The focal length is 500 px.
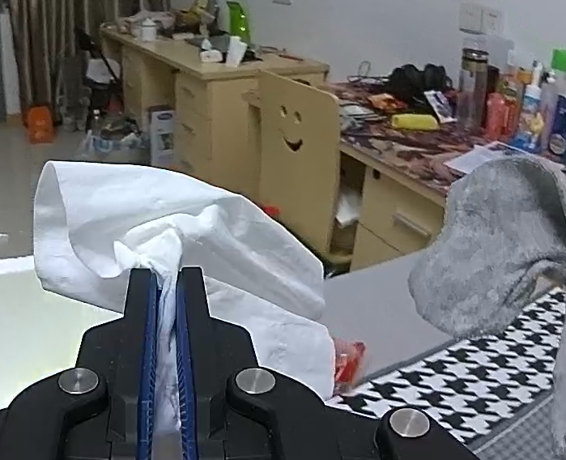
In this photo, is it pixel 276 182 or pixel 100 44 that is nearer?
pixel 276 182

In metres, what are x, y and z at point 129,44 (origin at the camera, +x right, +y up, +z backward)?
(-0.824, 1.022, -2.515)

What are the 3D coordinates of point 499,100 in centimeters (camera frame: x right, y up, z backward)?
(58.8, 31.0, -120.7)

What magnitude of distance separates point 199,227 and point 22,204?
2.49m

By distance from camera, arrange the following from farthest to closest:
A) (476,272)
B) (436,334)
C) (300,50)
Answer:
(300,50)
(436,334)
(476,272)

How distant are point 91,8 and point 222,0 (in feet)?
3.89

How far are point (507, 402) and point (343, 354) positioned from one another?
0.19 metres

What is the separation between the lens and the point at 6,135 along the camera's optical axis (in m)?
3.10

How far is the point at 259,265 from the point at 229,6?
2.67 meters

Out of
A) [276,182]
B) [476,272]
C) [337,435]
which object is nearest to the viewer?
[337,435]

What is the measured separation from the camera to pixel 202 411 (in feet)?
0.27

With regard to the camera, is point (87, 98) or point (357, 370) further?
point (87, 98)

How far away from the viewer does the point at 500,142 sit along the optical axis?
1206 mm

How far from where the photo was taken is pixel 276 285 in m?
0.16

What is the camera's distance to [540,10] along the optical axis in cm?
115.9

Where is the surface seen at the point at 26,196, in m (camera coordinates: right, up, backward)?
(-1.322, 0.151, -2.342)

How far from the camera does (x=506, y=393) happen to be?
1.539ft

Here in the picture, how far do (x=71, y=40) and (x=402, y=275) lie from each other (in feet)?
11.06

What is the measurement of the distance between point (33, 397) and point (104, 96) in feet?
10.37

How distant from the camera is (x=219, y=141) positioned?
1.89 meters

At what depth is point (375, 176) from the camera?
3.639 ft

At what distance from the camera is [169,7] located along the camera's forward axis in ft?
11.26

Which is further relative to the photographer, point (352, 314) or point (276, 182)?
point (276, 182)
